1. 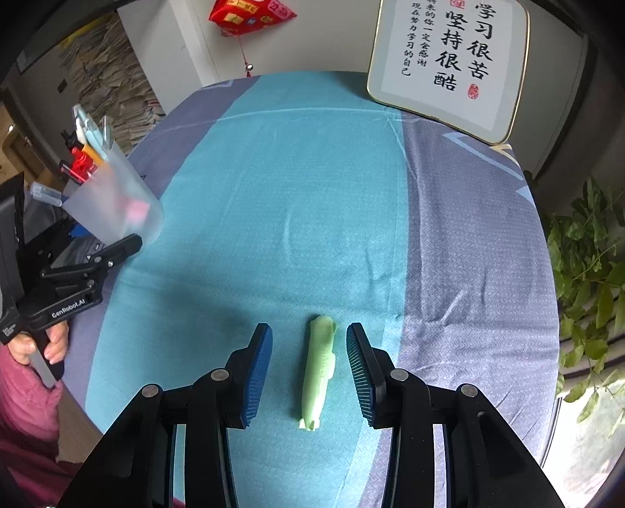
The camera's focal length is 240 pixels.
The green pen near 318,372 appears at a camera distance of 12.3 cm.
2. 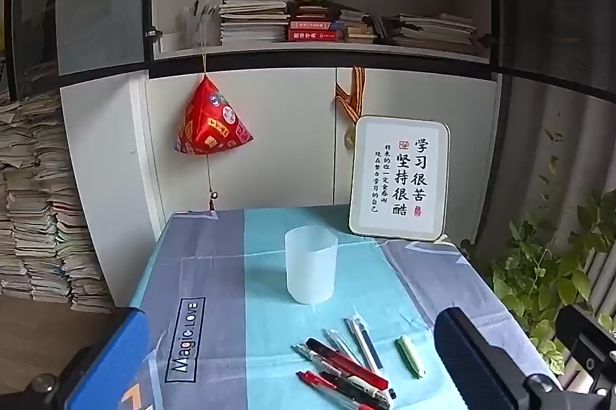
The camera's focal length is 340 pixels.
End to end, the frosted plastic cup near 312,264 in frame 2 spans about 11.8 cm.
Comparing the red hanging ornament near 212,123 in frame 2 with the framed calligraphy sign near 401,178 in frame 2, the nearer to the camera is the framed calligraphy sign.
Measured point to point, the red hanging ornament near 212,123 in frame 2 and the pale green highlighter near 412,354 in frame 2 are 63.5 cm apart.
